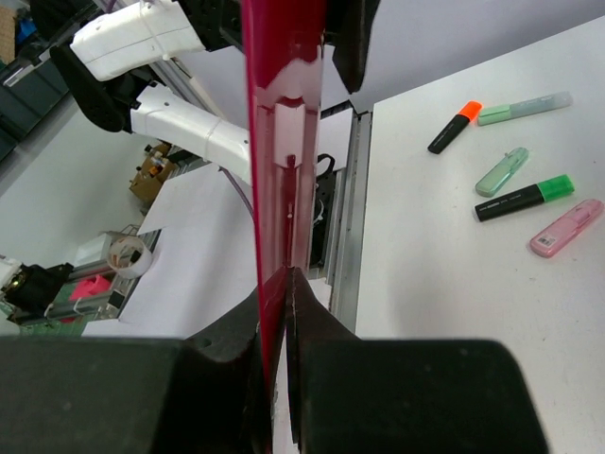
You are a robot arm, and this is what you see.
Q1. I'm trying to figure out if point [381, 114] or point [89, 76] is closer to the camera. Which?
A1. Point [89, 76]

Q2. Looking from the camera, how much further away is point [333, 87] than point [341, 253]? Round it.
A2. 21 centimeters

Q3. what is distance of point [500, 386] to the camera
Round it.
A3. 3 centimeters

